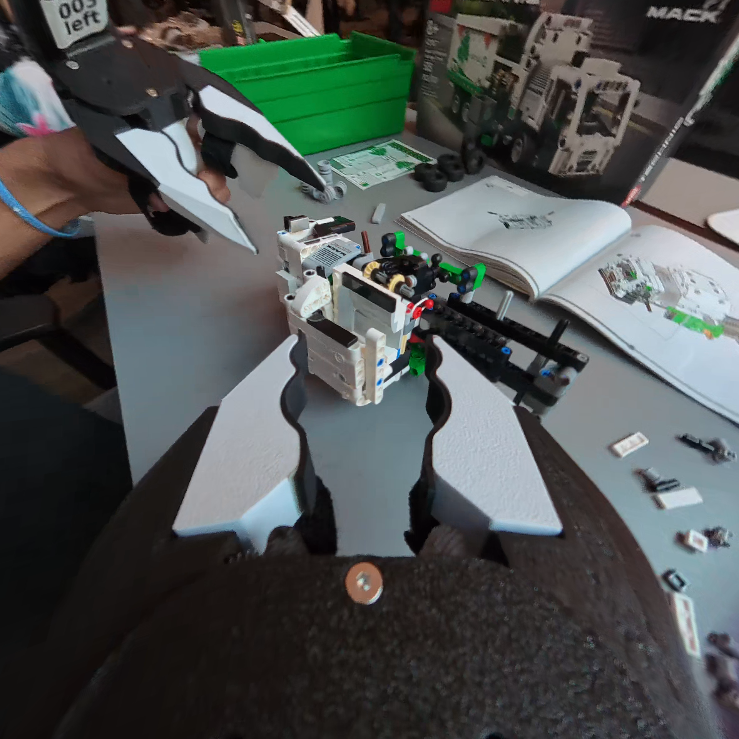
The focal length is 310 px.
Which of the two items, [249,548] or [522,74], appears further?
[522,74]

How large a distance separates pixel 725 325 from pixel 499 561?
34.8cm

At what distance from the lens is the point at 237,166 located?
25.3cm

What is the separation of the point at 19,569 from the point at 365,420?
0.682 feet

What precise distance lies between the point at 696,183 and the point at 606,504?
0.590 m

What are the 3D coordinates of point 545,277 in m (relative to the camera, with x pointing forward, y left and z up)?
(0.285, -0.162, 0.085)

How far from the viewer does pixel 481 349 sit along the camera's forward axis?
0.594ft

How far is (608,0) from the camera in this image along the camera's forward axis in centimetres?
29.0

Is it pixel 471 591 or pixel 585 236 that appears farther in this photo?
pixel 585 236

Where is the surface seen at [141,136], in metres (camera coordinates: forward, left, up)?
(0.193, 0.142, 0.145)

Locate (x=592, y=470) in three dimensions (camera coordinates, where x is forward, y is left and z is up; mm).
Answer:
(197, -142, -64)

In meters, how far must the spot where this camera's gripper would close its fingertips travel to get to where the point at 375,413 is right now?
0.086

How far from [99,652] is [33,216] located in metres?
0.349

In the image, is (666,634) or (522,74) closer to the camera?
(666,634)

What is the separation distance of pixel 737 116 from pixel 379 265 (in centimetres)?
138.7

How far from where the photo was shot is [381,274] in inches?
7.16

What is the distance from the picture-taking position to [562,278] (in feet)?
0.978

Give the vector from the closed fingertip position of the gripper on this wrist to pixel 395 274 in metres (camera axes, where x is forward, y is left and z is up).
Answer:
(0.025, -0.016, 0.039)

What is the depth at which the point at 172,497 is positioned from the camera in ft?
0.219

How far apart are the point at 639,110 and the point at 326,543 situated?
1.581ft

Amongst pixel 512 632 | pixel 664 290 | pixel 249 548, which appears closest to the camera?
pixel 512 632

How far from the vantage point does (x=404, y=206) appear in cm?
39.6

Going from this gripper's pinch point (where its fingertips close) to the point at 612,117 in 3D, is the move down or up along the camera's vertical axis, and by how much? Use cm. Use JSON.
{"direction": "up", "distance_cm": 25.1}

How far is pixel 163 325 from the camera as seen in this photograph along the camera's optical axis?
280 mm

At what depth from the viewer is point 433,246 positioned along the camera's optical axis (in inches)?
13.53

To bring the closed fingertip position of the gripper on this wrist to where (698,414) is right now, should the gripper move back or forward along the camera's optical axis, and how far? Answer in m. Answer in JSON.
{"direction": "forward", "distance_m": 0.066}

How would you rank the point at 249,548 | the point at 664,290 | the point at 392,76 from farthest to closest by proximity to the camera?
the point at 392,76 > the point at 664,290 > the point at 249,548
